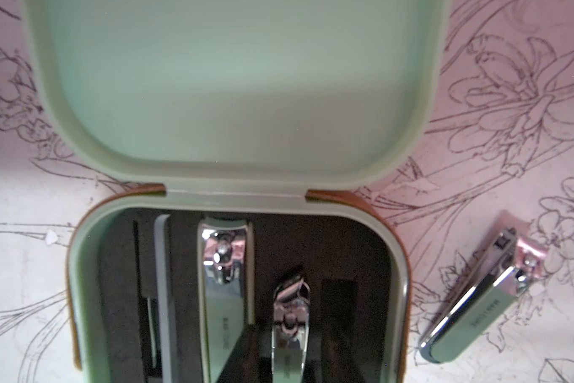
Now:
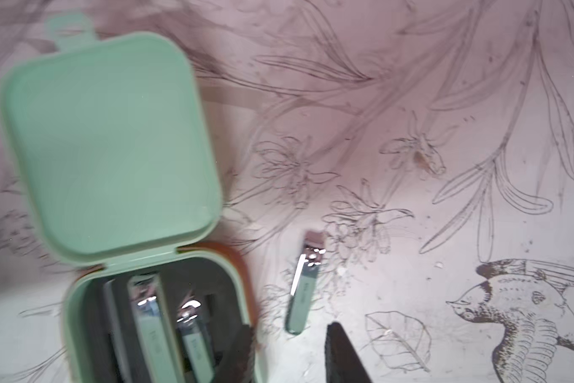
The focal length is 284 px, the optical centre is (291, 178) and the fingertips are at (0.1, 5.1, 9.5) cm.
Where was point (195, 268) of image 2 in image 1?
[327, 233]
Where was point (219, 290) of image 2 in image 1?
[362, 279]
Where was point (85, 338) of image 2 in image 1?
[100, 294]
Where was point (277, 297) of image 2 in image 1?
[421, 303]
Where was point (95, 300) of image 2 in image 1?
[133, 241]
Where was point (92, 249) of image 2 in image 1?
[139, 153]
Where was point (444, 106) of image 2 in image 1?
out of view
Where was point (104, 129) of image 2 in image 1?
out of view
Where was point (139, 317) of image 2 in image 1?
[208, 289]
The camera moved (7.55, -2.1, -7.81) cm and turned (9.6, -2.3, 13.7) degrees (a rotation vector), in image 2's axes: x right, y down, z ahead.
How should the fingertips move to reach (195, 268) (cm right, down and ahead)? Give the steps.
Match in image 1: (327, 233)
Lens distortion: small
Corrected for the turn = (327, 233) rotated by (-9.6, 2.3, -13.7) degrees = (359, 272)
Parallax in x = 359 - 195 = 164 px
Pixels from centre = 359 - 291 = 68 px
Depth = (focal length * move right - pixels from centre * move ahead) / parallax = (284 * 7.55 - 68 * (-7.81)) / 164 = (2144.2 - (-531.08)) / 164 = 2675.28 / 164 = 16.3 cm
Right of the camera ≈ -5.5 cm
Down from the camera ≈ 4.8 cm
Offset = (right, down, depth) - fingertips = (-5.5, 4.8, 16.3) - (0.1, 5.1, 9.5) = (-5.6, -0.3, 6.8) cm
Between the fingers? no
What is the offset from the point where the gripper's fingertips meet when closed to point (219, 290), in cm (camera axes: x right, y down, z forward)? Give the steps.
Match in image 1: (362, 279)
Lens distortion: small
Corrected for the turn = (362, 279) rotated by (-9.6, 2.3, -13.7) degrees = (410, 314)
Parallax in x = 410 - 219 = 191 px
Pixels from centre = 410 - 291 = 119 px
Depth = (focal length * move right - pixels from centre * move ahead) / parallax = (284 * 7.55 - 119 * (-7.81)) / 191 = (2144.2 - (-929.39)) / 191 = 3073.59 / 191 = 16.1 cm
Right of the camera ≈ -4.0 cm
Down from the camera ≈ 5.9 cm
Offset = (right, down, depth) - fingertips = (-4.0, 5.9, 16.1) - (0.1, 5.1, 9.5) = (-4.1, 0.8, 6.6) cm
Between the fingers? no
